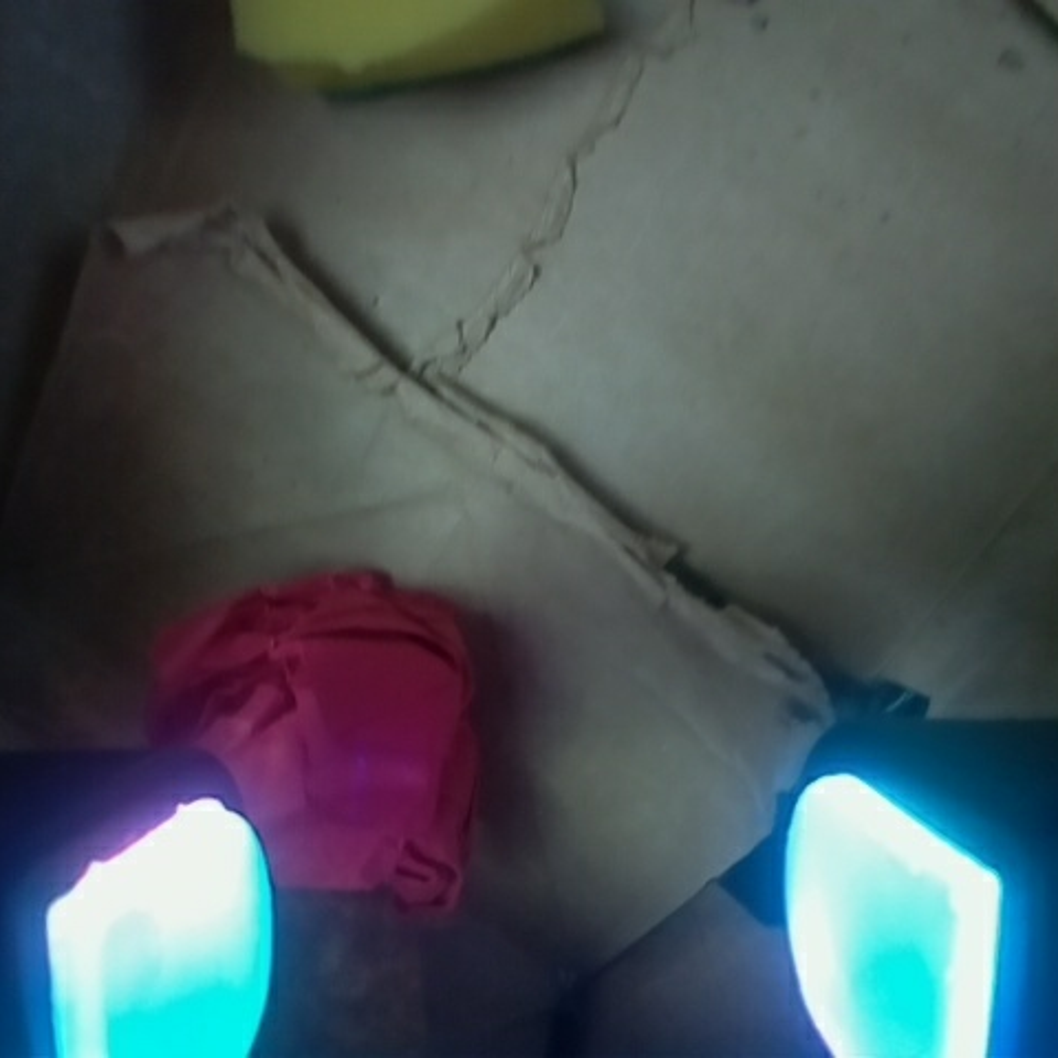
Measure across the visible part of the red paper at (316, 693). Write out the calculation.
Real size ≈ 5.4 cm
Endpoints: (303, 886), (325, 576)
Size in pixels = √((325 − 303)² + (886 − 576)²) = 311 px
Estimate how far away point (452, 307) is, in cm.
13.3
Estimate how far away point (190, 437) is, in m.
0.146
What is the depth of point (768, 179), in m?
0.118
